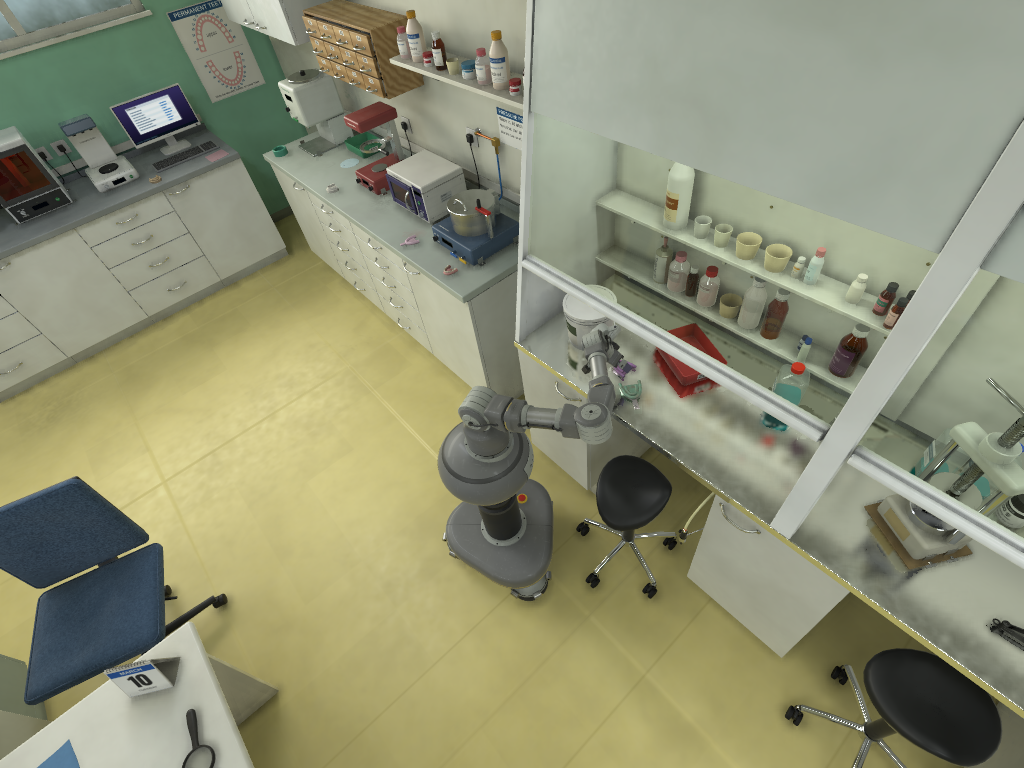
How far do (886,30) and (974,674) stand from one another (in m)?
1.388

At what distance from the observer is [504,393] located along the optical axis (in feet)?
9.630

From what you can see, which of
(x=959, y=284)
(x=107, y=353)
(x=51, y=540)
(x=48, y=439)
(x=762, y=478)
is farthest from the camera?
(x=107, y=353)

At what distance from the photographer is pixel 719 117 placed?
44.72 inches

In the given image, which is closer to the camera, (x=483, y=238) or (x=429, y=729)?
(x=429, y=729)

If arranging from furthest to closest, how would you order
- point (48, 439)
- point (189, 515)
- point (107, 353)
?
point (107, 353) → point (48, 439) → point (189, 515)

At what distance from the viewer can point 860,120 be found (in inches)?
37.33

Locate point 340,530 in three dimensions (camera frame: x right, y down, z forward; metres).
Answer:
(-0.853, 0.729, 2.626)

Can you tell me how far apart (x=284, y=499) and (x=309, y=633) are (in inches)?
29.23

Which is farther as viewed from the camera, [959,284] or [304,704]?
[304,704]

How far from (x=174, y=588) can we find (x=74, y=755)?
1.141m

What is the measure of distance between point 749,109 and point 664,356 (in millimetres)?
986

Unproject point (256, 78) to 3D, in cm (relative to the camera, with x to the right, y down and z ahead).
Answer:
(-194.8, -232.9, 402.4)

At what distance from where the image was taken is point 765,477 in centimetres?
161.4

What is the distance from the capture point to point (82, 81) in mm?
3410

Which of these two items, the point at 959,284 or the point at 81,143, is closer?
the point at 959,284

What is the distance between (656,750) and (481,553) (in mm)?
940

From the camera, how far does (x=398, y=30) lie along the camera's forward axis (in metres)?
2.359

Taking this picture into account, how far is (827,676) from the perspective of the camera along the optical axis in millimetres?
1989

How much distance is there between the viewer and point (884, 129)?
92.7cm

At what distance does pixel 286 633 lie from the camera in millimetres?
2326

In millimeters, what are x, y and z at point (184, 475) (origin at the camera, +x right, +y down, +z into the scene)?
(-1838, 514, 2963)

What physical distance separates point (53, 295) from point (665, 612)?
4.051 m
